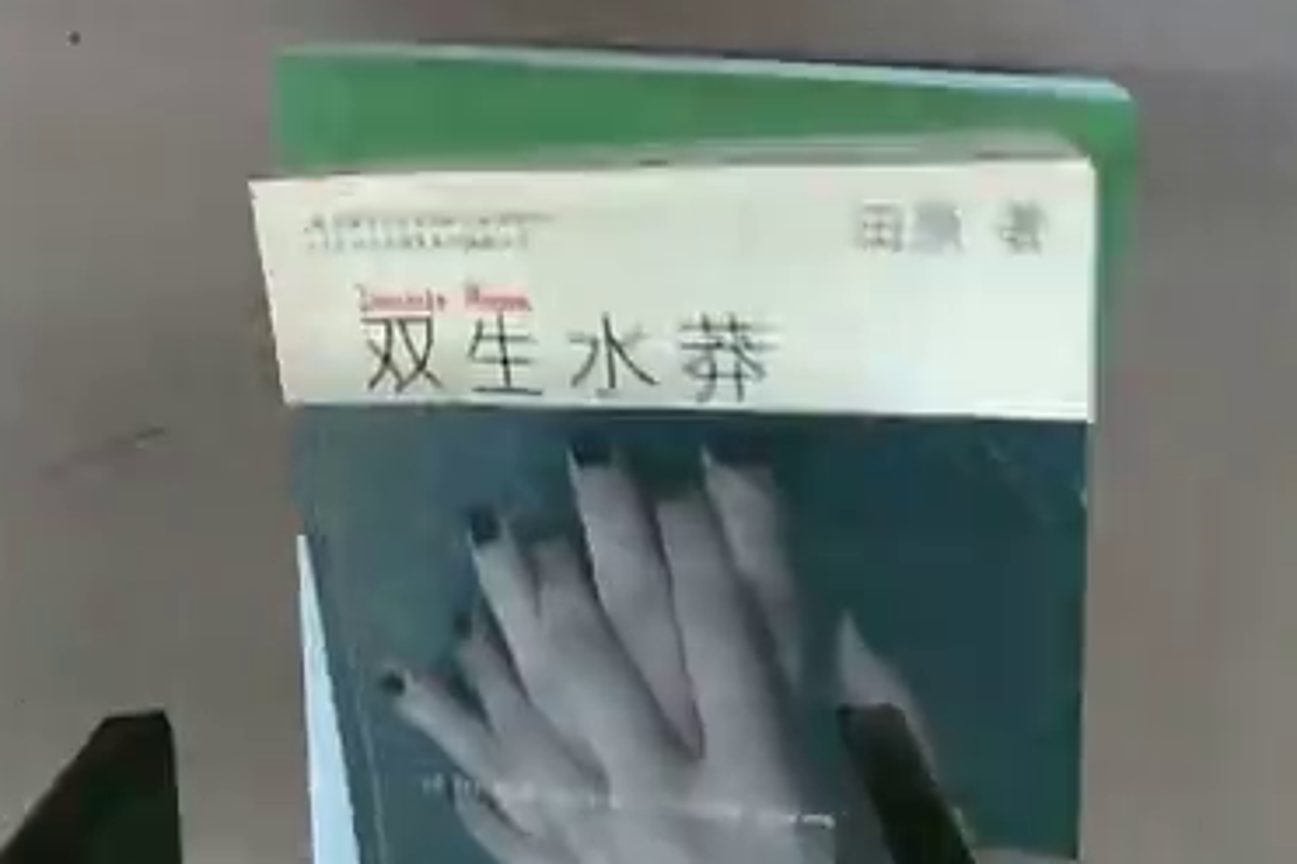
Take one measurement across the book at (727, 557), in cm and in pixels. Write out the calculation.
Physical size ≈ 16.4 cm
Edge pixels: (304, 534), (1082, 577)
Size in pixels = √((1082 − 304)² + (577 − 534)²) = 779 px
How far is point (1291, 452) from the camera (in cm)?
30.8
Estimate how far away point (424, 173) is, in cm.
27.0
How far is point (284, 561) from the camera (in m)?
0.367
